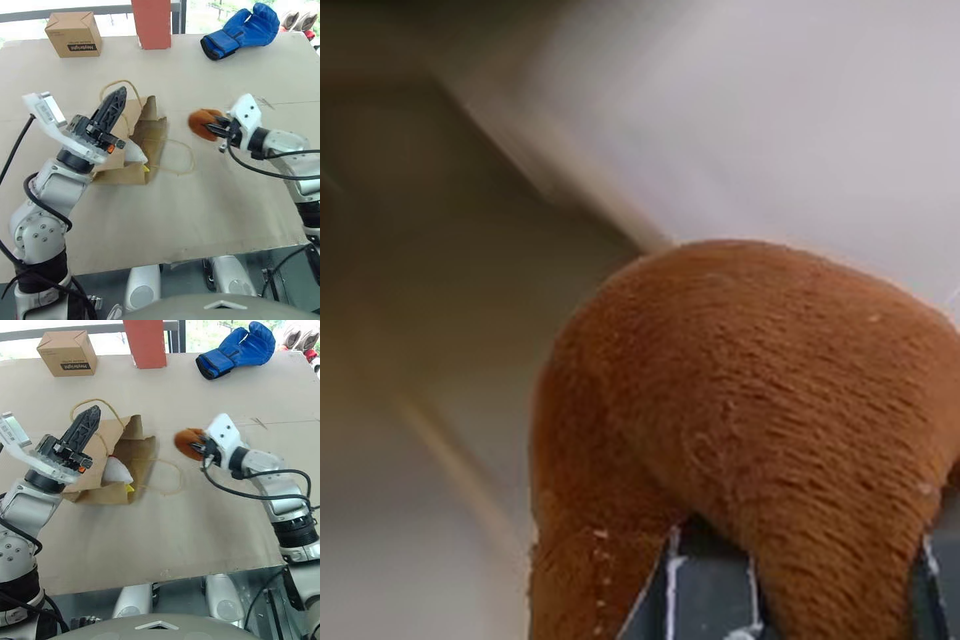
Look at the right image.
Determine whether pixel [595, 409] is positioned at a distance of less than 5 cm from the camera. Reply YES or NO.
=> NO
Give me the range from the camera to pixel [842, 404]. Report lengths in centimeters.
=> 8.2
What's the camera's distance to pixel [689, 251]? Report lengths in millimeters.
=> 109
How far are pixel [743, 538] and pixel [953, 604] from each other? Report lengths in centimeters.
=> 1.6
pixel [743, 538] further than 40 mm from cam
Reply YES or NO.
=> YES
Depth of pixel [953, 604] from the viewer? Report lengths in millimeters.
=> 69
